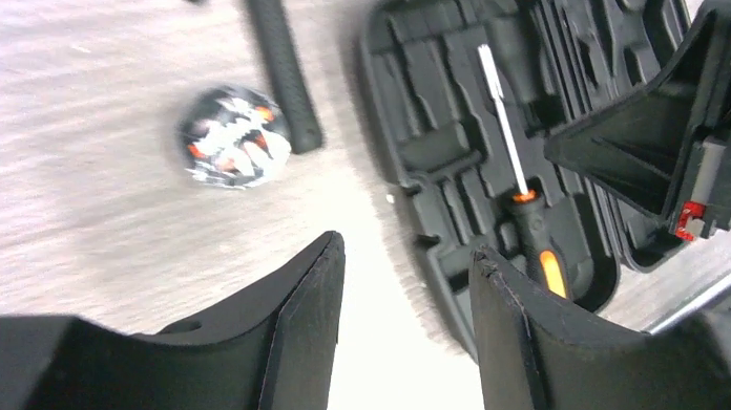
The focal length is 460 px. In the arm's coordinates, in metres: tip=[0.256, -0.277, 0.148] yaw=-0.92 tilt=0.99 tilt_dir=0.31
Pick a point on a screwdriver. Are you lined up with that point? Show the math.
Screwdriver: pixel (265, 1)
Going straight down, the gripper lands at: (305, 235)
Gap right in the image ≈ -0.028 m
Gap up in the image ≈ 0.125 m
Image right, in the arm's axes = (cos(yaw), sin(yaw)) = (cos(-0.92), sin(-0.92)) = (0.606, -0.796)
Image up, in the arm's axes = (-sin(yaw), cos(yaw)) = (0.796, 0.606)
Move = gap right × image right + gap up × image up = -0.028 × (0.606, -0.796) + 0.125 × (0.796, 0.606) = (0.083, 0.098) m
New position = tip + move = (0.256, -0.277) + (0.083, 0.098) = (0.339, -0.179) m
Distance to move = √(0.083² + 0.098²) = 0.128 m
Lined up (within 0.02 m)? 0.128 ≥ 0.02, so no
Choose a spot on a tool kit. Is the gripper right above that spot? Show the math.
Tool kit: pixel (580, 27)
Going straight down, the gripper lands at: (305, 235)
Gap right in the image ≈ 0.199 m
Gap up in the image ≈ 0.152 m
Image right, in the arm's axes = (cos(yaw), sin(yaw)) = (cos(-0.92), sin(-0.92)) = (0.606, -0.796)
Image up, in the arm's axes = (-sin(yaw), cos(yaw)) = (0.796, 0.606)
Move = gap right × image right + gap up × image up = 0.199 × (0.606, -0.796) + 0.152 × (0.796, 0.606) = (0.242, -0.066) m
New position = tip + move = (0.256, -0.277) + (0.242, -0.066) = (0.498, -0.343) m
Distance to move = √(0.242² + (-0.066)²) = 0.251 m
Lined up (within 0.02 m)? 0.251 ≥ 0.02, so no
